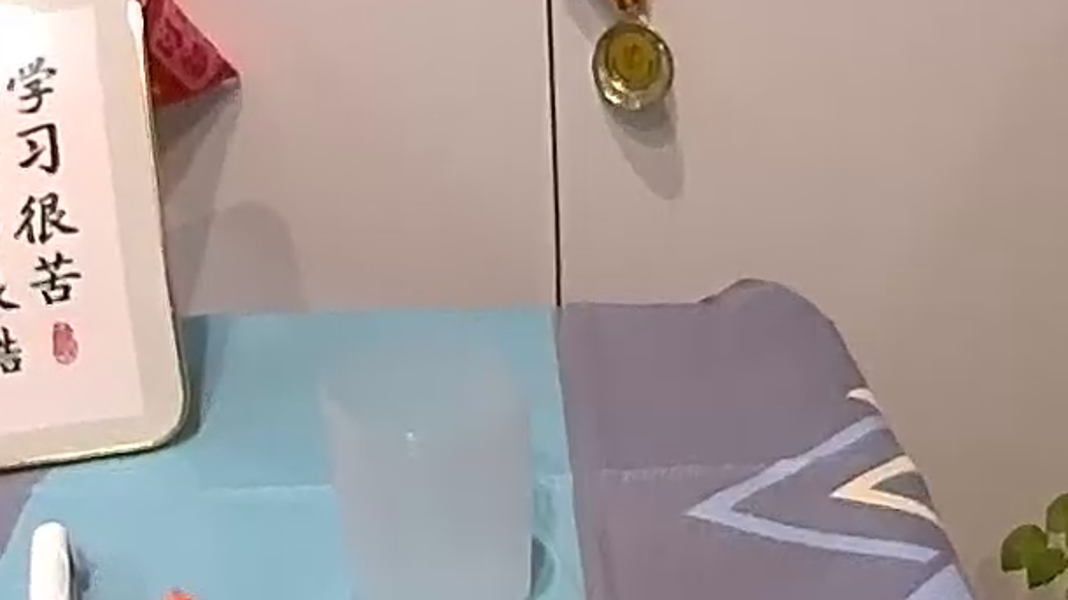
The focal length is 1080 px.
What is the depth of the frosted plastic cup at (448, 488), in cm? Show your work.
Actual size ≈ 6.7 cm
Endpoints: (339, 504), (531, 477)
Size in the image = √((531 − 339)² + (504 − 477)²) = 194 px
Depth = focal length × actual size / size in the image = 1080 × 6.7 / 194 = 37.3 cm
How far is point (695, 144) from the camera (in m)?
0.753
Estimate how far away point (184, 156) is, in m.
0.812
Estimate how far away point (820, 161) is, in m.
0.743
